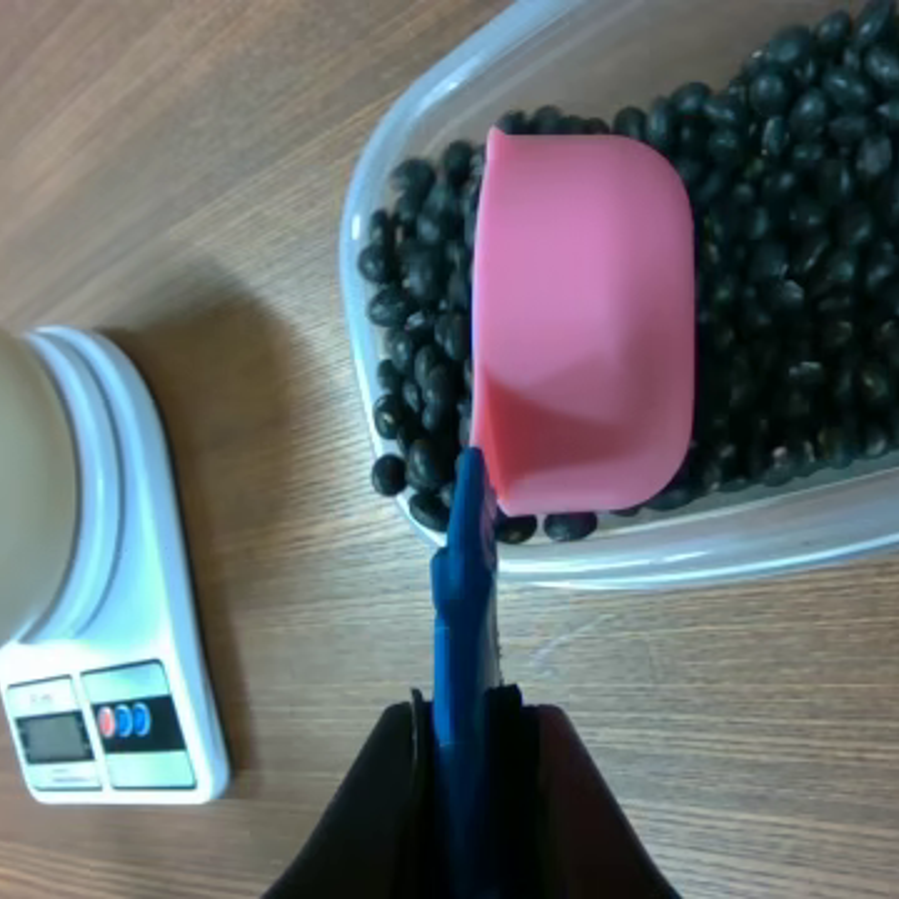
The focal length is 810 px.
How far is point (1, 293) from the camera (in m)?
0.440
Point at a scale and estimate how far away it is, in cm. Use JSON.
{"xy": [108, 707], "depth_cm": 35.2}
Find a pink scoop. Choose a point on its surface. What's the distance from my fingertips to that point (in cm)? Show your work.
Where the fingertips would meet: pixel (479, 745), depth ≈ 9.5 cm
Pink scoop: pixel (585, 223), depth ≈ 13.1 cm
Ahead = object depth - fingertip depth = 13.1 - 9.5 = 3.6 cm
Right of the fingertips ≈ 1.7 cm
Down from the fingertips ≈ -7.1 cm
Distance = √(ahead² + right² + down²) = √(3.6² + 1.7² + (-7.1)²) = 8.1 cm
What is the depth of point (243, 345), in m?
0.327
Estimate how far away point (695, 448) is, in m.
0.177
